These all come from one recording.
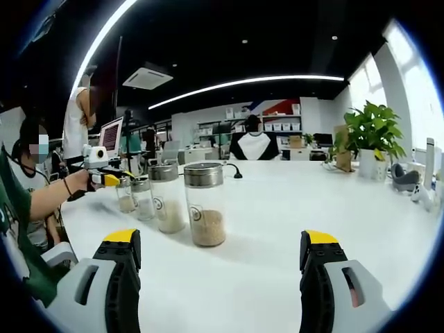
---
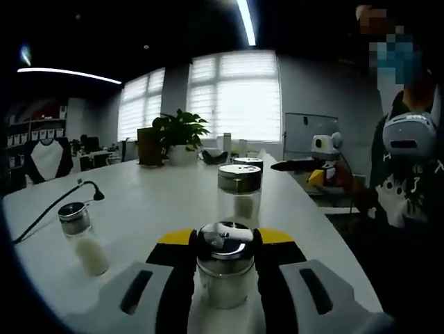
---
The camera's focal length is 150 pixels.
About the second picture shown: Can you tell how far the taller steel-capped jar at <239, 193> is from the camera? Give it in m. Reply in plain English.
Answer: The distance between the lens and the taller steel-capped jar at <239, 193> is 0.16 metres.
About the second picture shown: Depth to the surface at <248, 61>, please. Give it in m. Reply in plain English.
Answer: The surface at <248, 61> has a depth from the camera of 2.23 metres.
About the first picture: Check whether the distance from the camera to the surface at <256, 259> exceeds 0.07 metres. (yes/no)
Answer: Yes
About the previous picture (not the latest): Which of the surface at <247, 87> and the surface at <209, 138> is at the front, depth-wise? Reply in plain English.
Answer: Comparing how far the surface at <247, 87> and the surface at <209, 138> are from the camera, the nearer is the surface at <247, 87>.
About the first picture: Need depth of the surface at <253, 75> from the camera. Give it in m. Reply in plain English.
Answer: The distance from the camera to the surface at <253, 75> is 3.41 metres.
